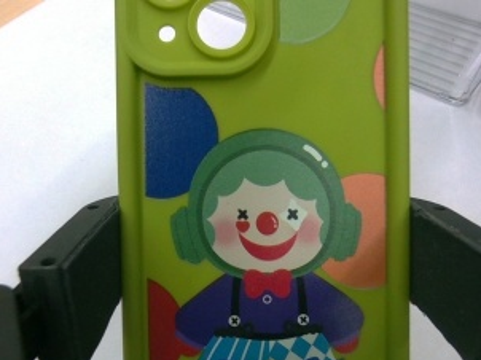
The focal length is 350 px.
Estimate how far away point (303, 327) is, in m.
0.082
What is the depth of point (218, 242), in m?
0.081
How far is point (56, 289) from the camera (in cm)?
6.0
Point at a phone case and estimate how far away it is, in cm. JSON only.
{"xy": [263, 82], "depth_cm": 8.0}
